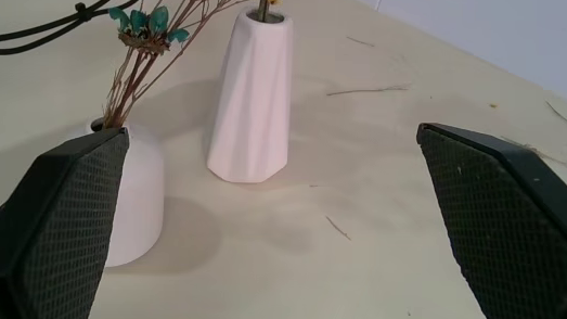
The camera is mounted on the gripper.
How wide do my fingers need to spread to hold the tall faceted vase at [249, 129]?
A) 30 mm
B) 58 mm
B) 58 mm
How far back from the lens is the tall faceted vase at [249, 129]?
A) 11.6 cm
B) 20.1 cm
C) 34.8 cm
C) 34.8 cm
